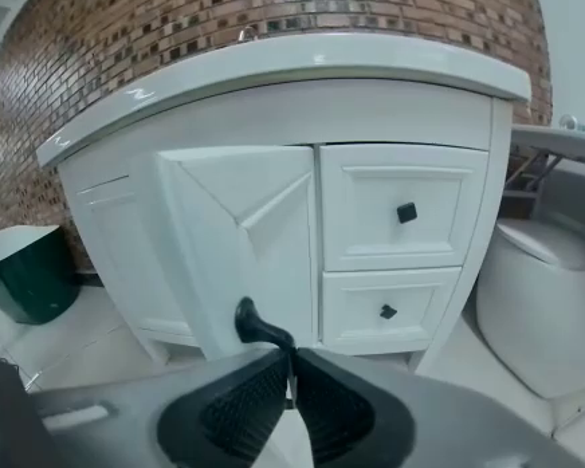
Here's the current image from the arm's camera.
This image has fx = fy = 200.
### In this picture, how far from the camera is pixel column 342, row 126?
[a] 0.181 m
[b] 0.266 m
[b] 0.266 m

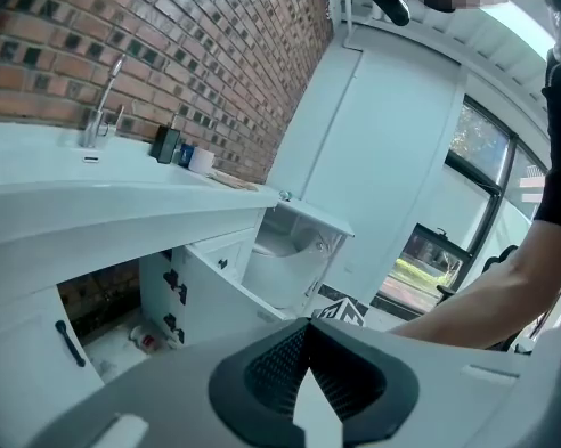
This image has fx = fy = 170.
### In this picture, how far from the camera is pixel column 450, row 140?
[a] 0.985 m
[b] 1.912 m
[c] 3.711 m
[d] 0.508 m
[a] 0.985 m

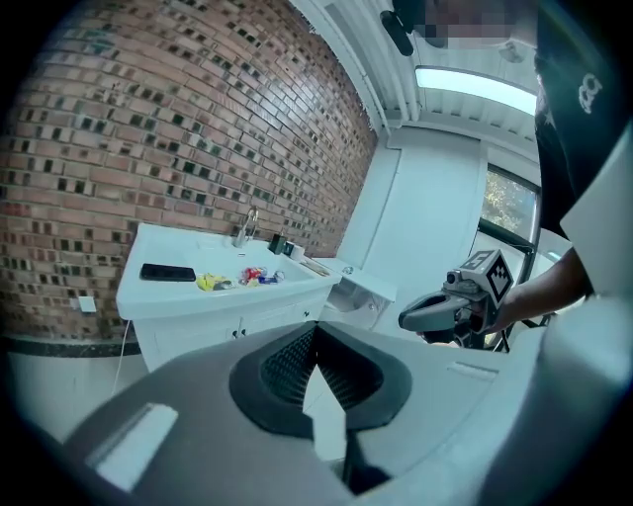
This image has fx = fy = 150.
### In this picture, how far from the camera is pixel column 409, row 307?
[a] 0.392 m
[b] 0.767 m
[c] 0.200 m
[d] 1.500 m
[c] 0.200 m

